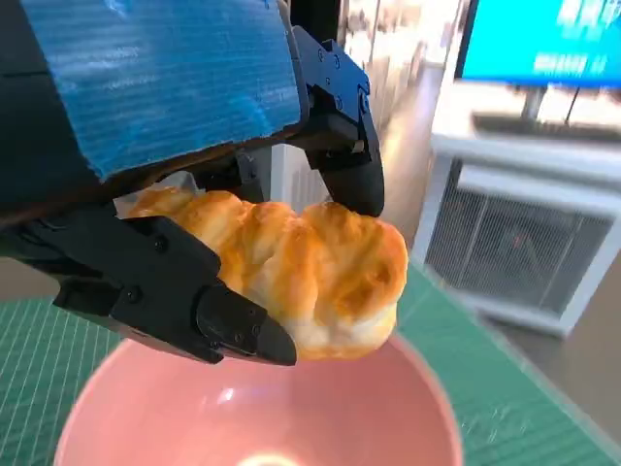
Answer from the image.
Where along the depth axis is the bowl at (244, 418), counting from the camera? No need to be exact.
The bowl at (244, 418) sits about 275mm away.
What's the distance between the bowl at (244, 418) and the spot at (415, 190)? No need to be exact.
I get 1990mm.
depth of the spot at (237, 430)
No need to be exact.
The camera is 271mm from the spot at (237, 430).
